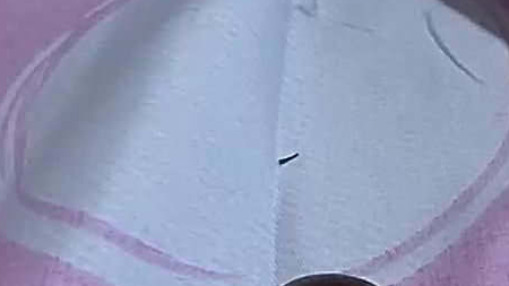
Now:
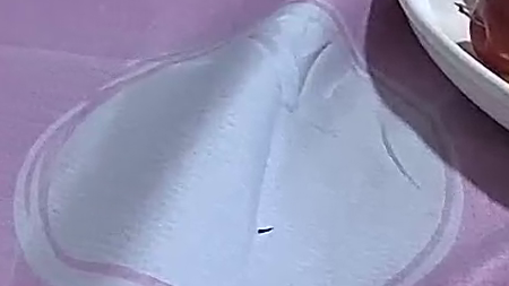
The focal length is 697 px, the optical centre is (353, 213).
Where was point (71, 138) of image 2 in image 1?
[50, 80]
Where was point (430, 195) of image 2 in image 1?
[496, 92]
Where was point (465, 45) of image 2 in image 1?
out of view
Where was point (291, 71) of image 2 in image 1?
out of view
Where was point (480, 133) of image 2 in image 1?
out of view
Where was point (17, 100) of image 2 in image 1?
out of view
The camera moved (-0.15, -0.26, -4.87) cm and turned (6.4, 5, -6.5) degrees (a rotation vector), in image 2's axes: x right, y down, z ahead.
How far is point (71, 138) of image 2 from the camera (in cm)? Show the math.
In image 1: (50, 80)
Lens distortion: too large to triangulate
Estimated depth ≈ 23.7 cm
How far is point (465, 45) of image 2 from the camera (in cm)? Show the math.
In image 1: out of view, so can't triangulate
Estimated depth ≈ 30.5 cm
